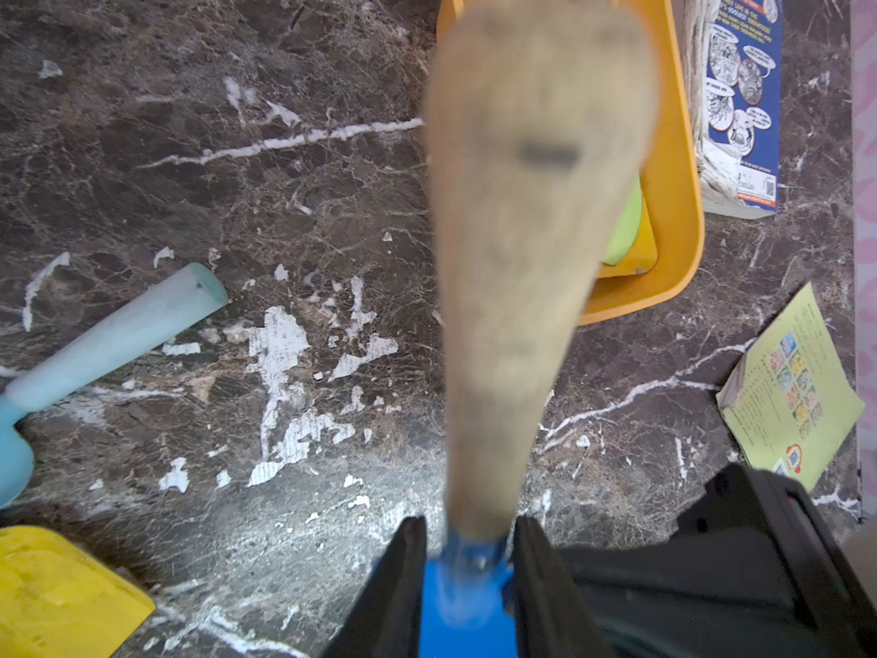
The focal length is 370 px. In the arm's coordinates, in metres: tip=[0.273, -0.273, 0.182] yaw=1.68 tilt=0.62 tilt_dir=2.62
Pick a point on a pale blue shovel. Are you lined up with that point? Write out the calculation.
Pale blue shovel: pixel (114, 350)
Spot straight below the gripper: (372, 412)
Gap right in the image: about -0.130 m
Gap up in the image: about 0.042 m
Image right, in the arm's axes = (cos(yaw), sin(yaw)) = (cos(1.68), sin(1.68)) = (-0.109, 0.994)
Image up, in the arm's axes = (-sin(yaw), cos(yaw)) = (-0.994, -0.109)
Move = gap right * image right + gap up * image up = -0.130 * (-0.109, 0.994) + 0.042 * (-0.994, -0.109) = (-0.028, -0.134) m
New position = tip + move = (0.273, -0.273) + (-0.028, -0.134) = (0.245, -0.407) m
Distance to move = sqrt((-0.028)^2 + (-0.134)^2) = 0.137 m
Lined up (within 0.02 m)? 0.137 >= 0.02, so no
